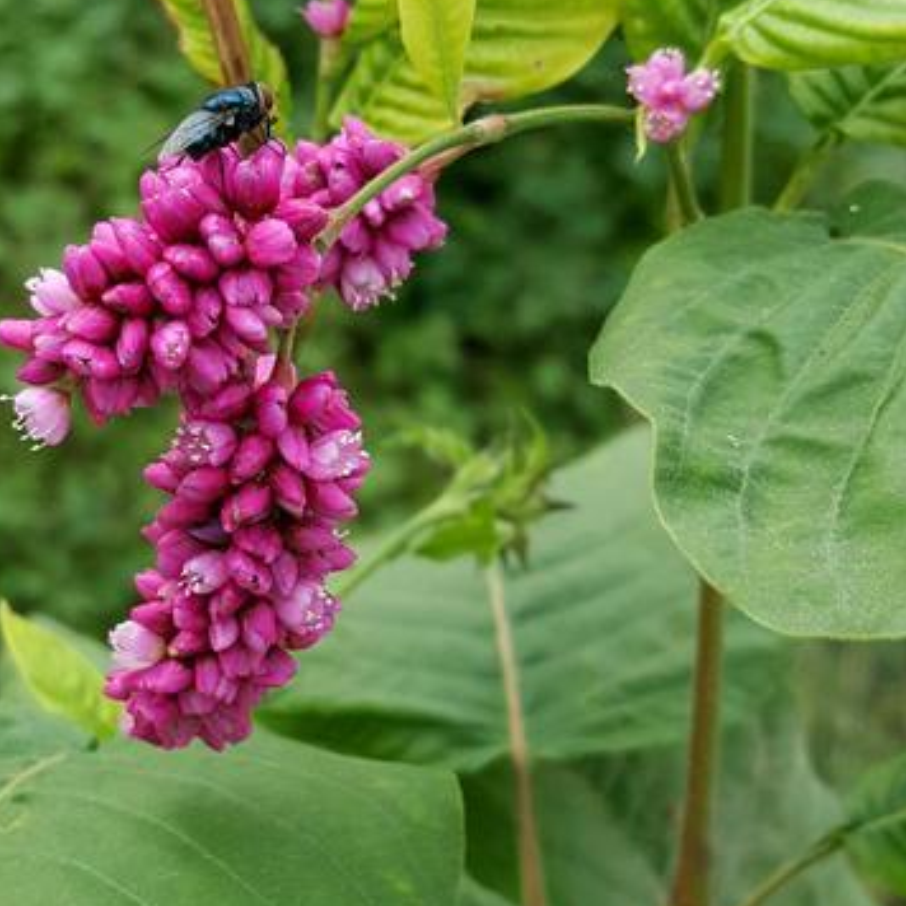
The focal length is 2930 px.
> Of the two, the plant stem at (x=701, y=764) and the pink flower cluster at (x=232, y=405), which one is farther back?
The plant stem.
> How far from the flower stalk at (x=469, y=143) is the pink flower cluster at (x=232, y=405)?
About 3.0 centimeters apart.
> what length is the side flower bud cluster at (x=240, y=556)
I'd say 3.1 centimeters.
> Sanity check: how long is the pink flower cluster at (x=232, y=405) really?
Probably 4.6 centimeters.
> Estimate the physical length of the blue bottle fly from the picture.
around 1.0 centimeters
